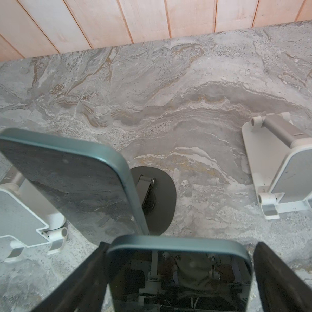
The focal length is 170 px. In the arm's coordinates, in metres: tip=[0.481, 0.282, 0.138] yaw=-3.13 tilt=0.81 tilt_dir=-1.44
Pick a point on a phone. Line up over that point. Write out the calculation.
Phone: at (179, 281)
Where the gripper would land: (179, 252)
Error right in the picture ~ 0.001 m
Error up in the picture ~ -0.011 m
Picture right, in the arm's axes = (cos(yaw), sin(yaw)) = (cos(-3.13), sin(-3.13)) = (-1.000, -0.012)
Picture up, in the arm's axes = (-sin(yaw), cos(yaw)) = (0.012, -1.000)
Move = error right * picture right + error up * picture up = 0.001 * (-1.000, -0.012) + (-0.011) * (0.012, -1.000) = (-0.001, 0.011) m
Target = tip + move = (0.481, 0.282) + (-0.001, 0.011) = (0.480, 0.293) m
Length of the move = sqrt((-0.001)**2 + 0.011**2) = 0.011 m
Lined up before the move (within 0.02 m)? 0.011 < 0.02, so yes
